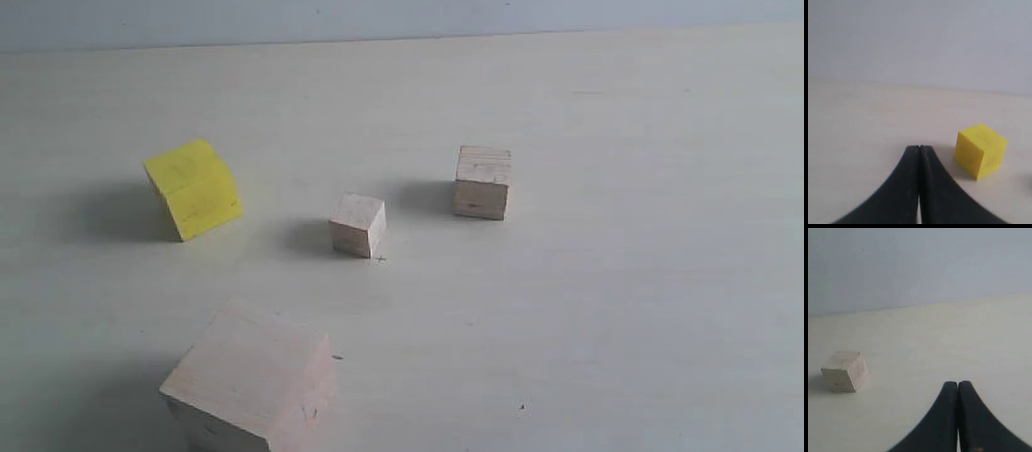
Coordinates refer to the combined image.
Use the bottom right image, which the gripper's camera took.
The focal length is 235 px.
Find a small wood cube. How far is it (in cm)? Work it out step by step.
Position in the image: (845, 370)
Opposite edges: (830, 387), (861, 356)
Size in the image = √((861 − 830)² + (387 − 356)²) = 44 px
Real size ≈ 7.4 cm
Depth = focal length × real size / size in the image = 235 × 7.4 / 44 = 39.5 cm
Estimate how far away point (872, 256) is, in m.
0.611
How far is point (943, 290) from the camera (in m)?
0.669
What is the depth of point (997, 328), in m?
0.541
